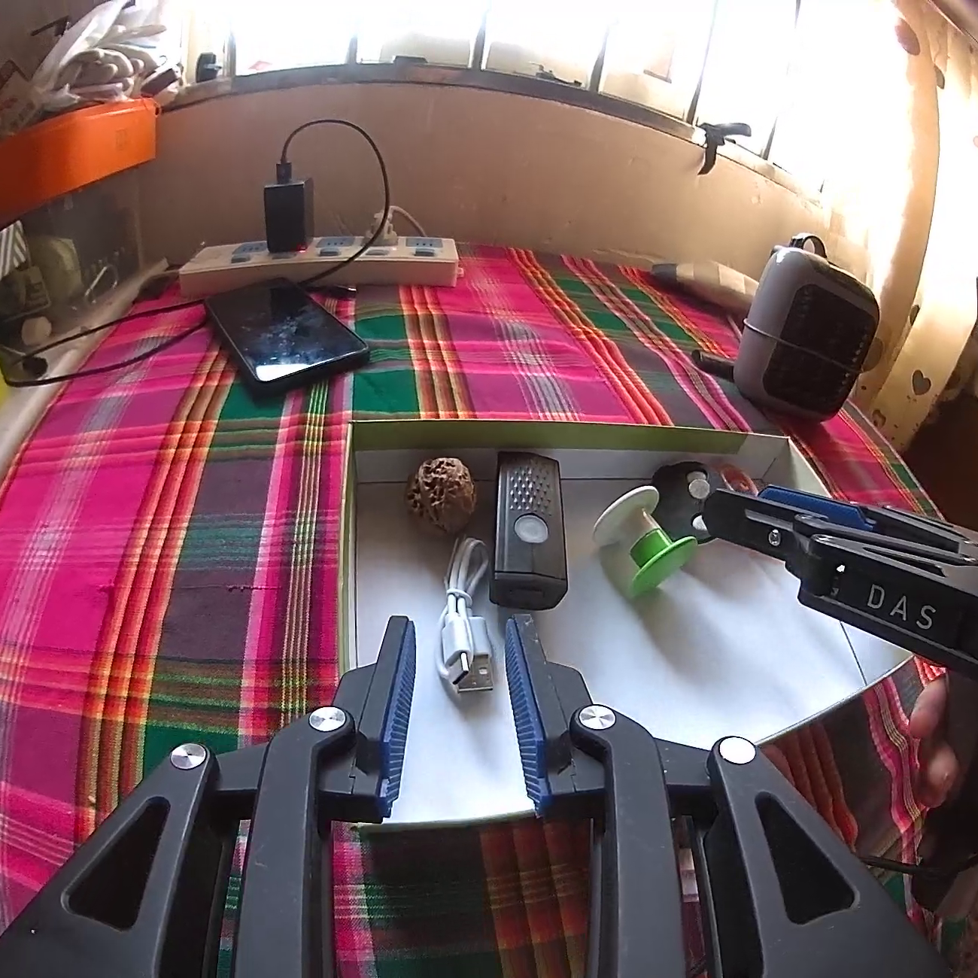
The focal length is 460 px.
1. Compared with the spot now at the image centre, does the black phone slip out of the picture later or earlier when the camera turns left?
Later
2. If this photo were rotated a quarter turn clockwise, which part would the black phone end up in, bottom or top?
Top
3. Someone ordered these by distance from the lens, farthest first: the walnut, then the black phone. Is that correct or wrong?
Wrong
